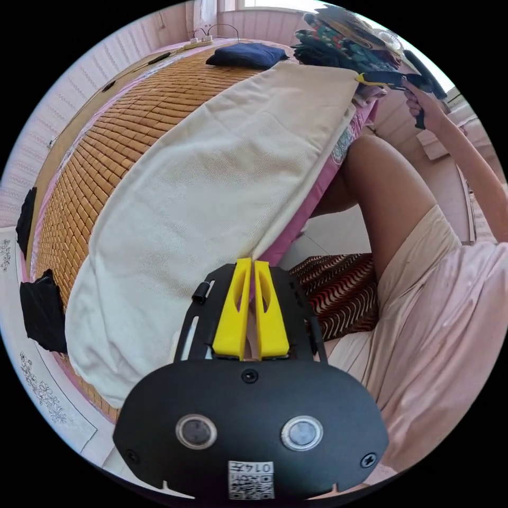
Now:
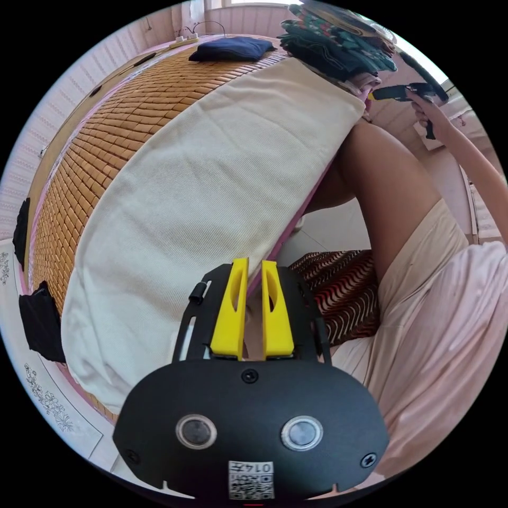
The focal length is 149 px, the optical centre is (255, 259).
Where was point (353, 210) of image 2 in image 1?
[355, 217]
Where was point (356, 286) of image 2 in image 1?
[356, 284]
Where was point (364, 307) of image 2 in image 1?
[364, 303]
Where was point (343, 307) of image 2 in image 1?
[345, 302]
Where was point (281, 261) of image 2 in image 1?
[286, 263]
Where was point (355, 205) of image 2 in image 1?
[357, 211]
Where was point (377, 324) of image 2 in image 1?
[375, 319]
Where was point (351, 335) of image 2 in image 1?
[351, 329]
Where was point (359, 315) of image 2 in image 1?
[359, 310]
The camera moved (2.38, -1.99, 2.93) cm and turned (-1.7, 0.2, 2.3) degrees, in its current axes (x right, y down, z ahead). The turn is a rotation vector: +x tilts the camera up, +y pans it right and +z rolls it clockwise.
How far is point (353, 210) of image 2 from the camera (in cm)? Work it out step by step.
Same point in image 1: (355, 217)
Lens distortion: too large to triangulate
Estimated depth ≈ 92.5 cm
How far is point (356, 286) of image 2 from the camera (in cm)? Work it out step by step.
Same point in image 1: (356, 284)
Lens distortion: too large to triangulate
Estimated depth ≈ 31.2 cm
